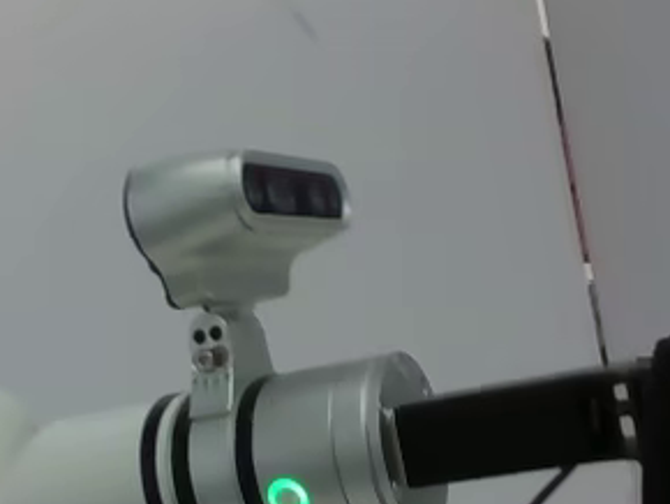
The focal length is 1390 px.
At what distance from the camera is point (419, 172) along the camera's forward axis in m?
0.906

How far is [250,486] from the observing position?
46.7 cm

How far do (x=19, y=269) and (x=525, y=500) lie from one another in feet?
1.174

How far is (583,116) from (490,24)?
0.084m

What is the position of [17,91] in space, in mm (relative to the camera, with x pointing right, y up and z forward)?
(-190, 97, 834)

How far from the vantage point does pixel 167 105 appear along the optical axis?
860 mm

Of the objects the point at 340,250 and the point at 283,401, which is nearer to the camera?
the point at 283,401

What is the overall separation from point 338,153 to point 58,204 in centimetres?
18.0

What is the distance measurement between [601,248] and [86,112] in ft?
1.111

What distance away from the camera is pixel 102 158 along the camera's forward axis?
0.846 meters

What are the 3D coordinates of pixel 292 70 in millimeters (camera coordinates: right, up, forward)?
(-27, 113, 886)

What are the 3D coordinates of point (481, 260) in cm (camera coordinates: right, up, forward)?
(9.4, -0.6, 91.4)

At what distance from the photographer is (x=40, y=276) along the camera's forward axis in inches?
32.63

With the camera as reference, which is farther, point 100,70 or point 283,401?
point 100,70

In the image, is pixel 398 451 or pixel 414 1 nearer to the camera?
pixel 398 451

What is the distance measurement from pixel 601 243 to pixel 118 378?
0.321 metres

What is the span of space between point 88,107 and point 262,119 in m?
0.108

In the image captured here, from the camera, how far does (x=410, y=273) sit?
899 mm

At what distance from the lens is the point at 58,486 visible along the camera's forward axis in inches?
19.55

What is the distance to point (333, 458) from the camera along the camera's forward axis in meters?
0.455

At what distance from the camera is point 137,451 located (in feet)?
1.604
